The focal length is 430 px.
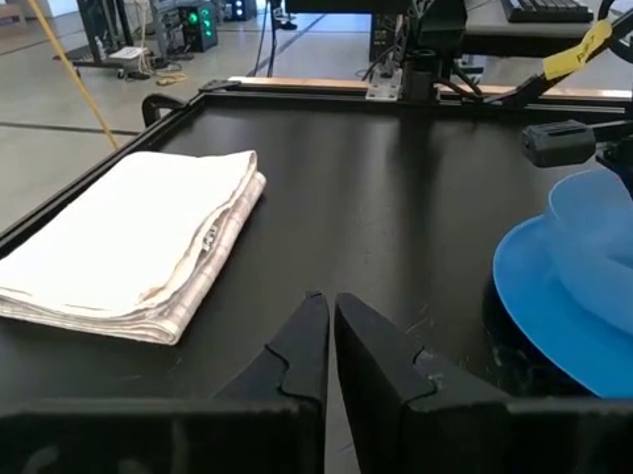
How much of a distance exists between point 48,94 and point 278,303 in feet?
13.642

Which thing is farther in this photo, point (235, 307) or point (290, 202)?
point (290, 202)

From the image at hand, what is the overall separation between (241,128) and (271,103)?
4.51 inches

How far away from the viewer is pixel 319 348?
7.5 cm

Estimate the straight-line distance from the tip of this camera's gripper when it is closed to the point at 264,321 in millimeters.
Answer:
226

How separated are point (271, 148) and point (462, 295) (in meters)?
0.345

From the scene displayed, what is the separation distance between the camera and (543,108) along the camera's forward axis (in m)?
0.667

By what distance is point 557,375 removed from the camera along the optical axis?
11.30 inches

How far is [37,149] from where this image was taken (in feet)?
8.612

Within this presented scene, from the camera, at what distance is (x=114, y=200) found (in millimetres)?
415

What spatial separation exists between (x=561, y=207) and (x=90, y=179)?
48.3cm

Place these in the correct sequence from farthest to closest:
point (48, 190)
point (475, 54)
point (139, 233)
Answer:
point (48, 190) > point (475, 54) > point (139, 233)

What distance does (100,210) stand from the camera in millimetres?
403

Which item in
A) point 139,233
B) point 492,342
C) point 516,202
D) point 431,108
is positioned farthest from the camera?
point 431,108

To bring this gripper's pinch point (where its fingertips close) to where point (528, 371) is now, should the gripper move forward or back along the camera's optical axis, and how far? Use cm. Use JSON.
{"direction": "forward", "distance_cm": 17.9}

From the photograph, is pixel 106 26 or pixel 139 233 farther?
pixel 106 26

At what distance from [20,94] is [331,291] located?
14.248 ft

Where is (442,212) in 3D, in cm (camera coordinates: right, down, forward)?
(13.0, -2.5, 45.1)

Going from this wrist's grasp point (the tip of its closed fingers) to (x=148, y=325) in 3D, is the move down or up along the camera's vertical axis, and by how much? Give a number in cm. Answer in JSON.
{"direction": "down", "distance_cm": 4.4}

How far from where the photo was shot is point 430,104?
27.06 inches

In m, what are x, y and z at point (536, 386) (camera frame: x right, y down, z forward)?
(0.141, 0.097, 0.281)

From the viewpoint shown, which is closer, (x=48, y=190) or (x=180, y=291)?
(x=180, y=291)

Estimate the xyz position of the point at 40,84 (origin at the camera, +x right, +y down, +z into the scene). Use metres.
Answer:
(-2.551, -1.407, 3.784)

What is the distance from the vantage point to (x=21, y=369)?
288 mm

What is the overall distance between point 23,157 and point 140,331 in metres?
2.860

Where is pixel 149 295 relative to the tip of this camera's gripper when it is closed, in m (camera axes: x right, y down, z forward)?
(-0.123, 0.022, 0.188)

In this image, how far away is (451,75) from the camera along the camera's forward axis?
707mm
